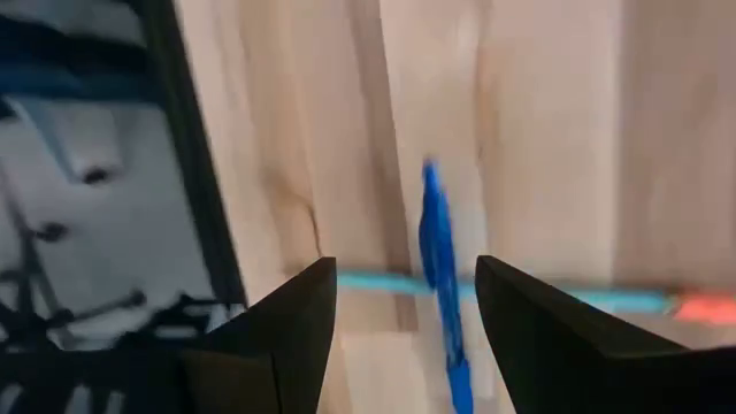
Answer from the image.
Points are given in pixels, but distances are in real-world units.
<question>distance between the spot at pixel 170,87 and the spot at pixel 199,21? Tell me briefly.</question>
<answer>About 36 mm.</answer>
<question>Does the camera see the spot at pixel 643,76 from a shorter distance than the spot at pixel 679,372? Answer yes or no.</question>
<answer>no</answer>
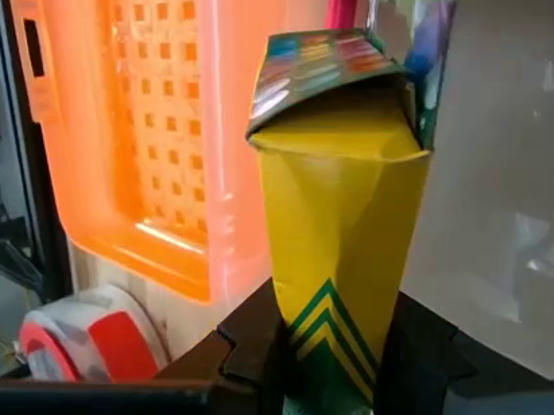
<question>distance between the spot at pixel 410,213 and the spot at pixel 324,352? Tell me briefly.</question>
<answer>About 27 mm.</answer>
<question>Does the camera see the spot at pixel 84,279 from a shorter distance than the spot at pixel 410,213? Answer yes or no.</question>
<answer>no</answer>
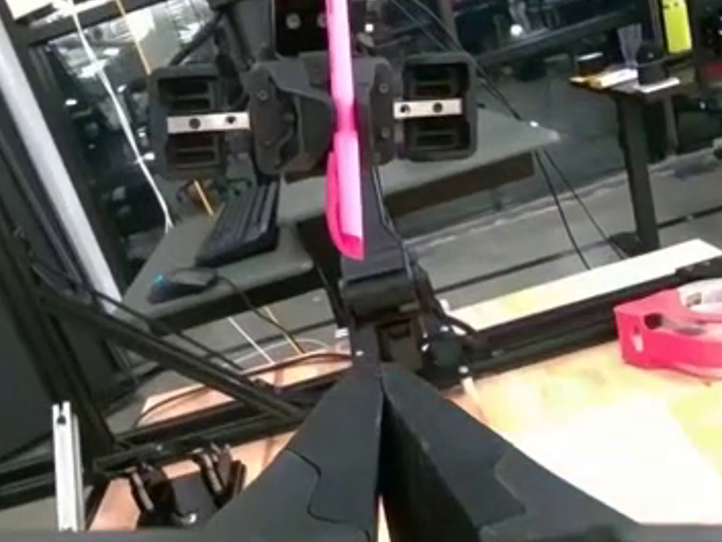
<question>distance between the spot at pixel 432,226 and the spot at pixel 187,209? Tell me briefly.</question>
<answer>About 1396 mm.</answer>
<question>Does the camera see the spot at pixel 187,209 from a shorter distance than the spot at pixel 524,485? Answer yes or no.</question>
<answer>no</answer>
